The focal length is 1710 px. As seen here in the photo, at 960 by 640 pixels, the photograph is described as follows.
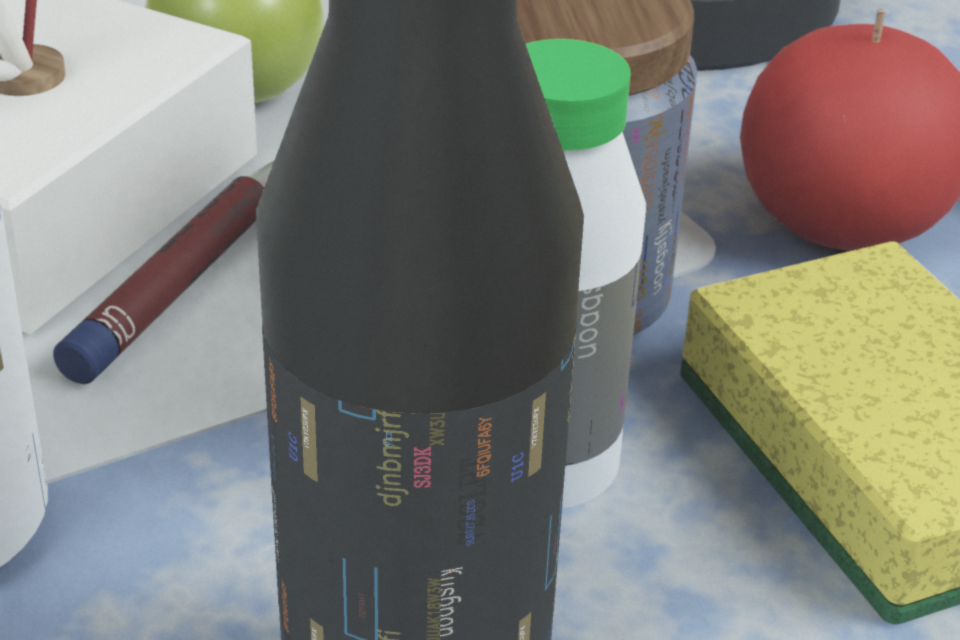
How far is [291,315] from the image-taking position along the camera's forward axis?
30.2cm

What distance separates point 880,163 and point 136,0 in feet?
1.04

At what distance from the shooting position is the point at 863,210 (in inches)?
20.38

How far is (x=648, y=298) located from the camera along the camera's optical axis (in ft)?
1.63

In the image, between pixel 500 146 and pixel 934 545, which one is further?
pixel 934 545

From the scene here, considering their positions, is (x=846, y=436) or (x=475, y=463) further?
(x=846, y=436)

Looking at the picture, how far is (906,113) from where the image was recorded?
20.04 inches

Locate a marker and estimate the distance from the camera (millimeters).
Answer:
[160, 280], 505 millimeters

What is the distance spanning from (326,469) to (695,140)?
323mm

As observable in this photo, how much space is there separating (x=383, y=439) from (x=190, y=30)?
289 mm

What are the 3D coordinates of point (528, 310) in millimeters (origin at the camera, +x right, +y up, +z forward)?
(8, 2, 298)

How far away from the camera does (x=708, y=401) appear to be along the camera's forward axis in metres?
0.48

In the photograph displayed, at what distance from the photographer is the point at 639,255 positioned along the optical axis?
1.382ft

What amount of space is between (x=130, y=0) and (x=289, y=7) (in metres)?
0.12

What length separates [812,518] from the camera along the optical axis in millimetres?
444

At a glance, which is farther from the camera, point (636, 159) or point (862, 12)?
point (862, 12)

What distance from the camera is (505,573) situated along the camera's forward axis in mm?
334

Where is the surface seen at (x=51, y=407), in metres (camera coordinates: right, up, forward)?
(-0.120, -0.024, 0.477)
